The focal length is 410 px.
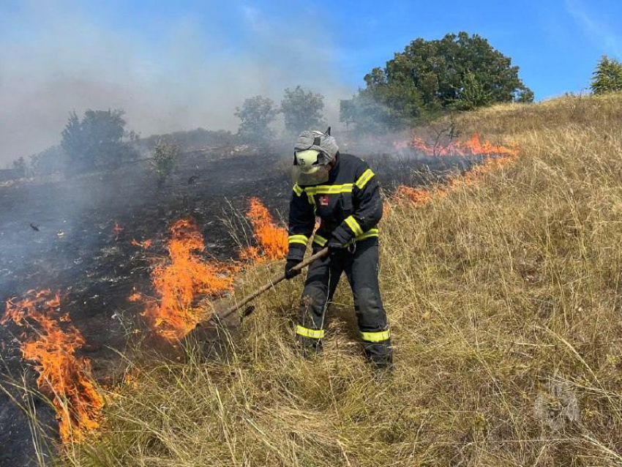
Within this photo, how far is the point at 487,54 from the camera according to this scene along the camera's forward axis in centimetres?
2886

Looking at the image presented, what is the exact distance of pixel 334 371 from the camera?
3197 mm

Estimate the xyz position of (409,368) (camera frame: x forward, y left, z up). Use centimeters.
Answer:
(310, -75, -103)

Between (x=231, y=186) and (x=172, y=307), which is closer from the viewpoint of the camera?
(x=172, y=307)

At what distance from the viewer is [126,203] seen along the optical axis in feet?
29.6

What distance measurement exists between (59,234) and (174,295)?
344 cm

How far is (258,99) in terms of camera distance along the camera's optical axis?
20.7 meters

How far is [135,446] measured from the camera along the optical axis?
2646mm

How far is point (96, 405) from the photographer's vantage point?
3.39m

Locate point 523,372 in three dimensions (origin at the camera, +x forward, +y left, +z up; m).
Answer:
(2.63, -1.38, -0.91)

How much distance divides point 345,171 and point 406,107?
15.1 metres

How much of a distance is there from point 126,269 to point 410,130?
13717 millimetres

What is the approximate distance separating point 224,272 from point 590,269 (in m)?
4.28

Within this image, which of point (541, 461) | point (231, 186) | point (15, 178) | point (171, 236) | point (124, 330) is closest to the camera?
point (541, 461)

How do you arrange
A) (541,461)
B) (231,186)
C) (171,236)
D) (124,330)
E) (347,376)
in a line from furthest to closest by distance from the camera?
(231,186)
(171,236)
(124,330)
(347,376)
(541,461)

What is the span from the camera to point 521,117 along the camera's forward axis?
56.2 feet

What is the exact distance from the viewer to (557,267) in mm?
3752

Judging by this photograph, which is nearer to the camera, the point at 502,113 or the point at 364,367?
the point at 364,367

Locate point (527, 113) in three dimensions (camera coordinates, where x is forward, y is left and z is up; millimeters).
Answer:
(17484, -9352, 5157)

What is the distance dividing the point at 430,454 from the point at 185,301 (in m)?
3.55

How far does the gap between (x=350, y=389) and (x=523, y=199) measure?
415 centimetres

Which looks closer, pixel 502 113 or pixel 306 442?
pixel 306 442

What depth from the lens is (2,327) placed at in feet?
15.2
